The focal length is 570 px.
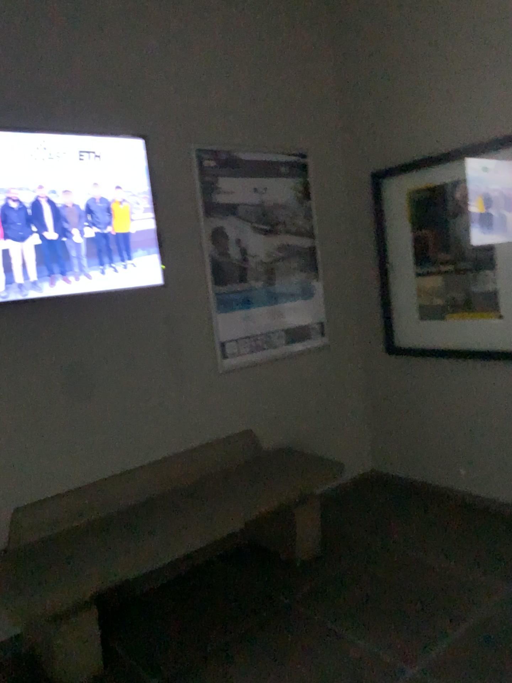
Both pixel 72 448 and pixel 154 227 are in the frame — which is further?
pixel 154 227

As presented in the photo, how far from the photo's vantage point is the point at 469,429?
326cm

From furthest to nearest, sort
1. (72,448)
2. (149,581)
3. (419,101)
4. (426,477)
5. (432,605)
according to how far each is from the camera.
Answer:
(426,477) > (419,101) > (149,581) > (72,448) > (432,605)

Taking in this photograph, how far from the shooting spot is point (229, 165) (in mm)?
3146

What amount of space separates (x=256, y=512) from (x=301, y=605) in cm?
45

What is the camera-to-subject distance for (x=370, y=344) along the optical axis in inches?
146

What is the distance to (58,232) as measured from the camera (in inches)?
98.2

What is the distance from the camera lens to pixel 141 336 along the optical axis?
2824 millimetres

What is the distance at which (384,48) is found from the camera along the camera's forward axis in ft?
10.8

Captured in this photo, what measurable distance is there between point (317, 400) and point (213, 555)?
1.14 meters

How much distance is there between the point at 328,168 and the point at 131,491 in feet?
7.40

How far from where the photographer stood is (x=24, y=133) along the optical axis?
7.93ft

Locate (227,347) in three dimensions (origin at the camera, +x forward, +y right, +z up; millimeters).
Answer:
(3148, -155, -71)

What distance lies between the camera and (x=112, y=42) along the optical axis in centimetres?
272

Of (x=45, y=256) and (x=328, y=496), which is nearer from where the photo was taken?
(x=45, y=256)

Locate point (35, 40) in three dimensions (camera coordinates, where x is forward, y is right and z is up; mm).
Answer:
(2479, -958, 1279)

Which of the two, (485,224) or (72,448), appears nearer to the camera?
(72,448)

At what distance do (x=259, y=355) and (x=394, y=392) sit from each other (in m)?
0.97

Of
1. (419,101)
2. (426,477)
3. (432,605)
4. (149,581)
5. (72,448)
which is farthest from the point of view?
(426,477)

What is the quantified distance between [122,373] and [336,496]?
167 centimetres

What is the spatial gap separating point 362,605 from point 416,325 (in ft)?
5.40

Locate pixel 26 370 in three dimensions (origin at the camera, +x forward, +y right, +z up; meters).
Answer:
(2.47, -0.99, -0.16)

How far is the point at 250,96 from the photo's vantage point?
3.24m
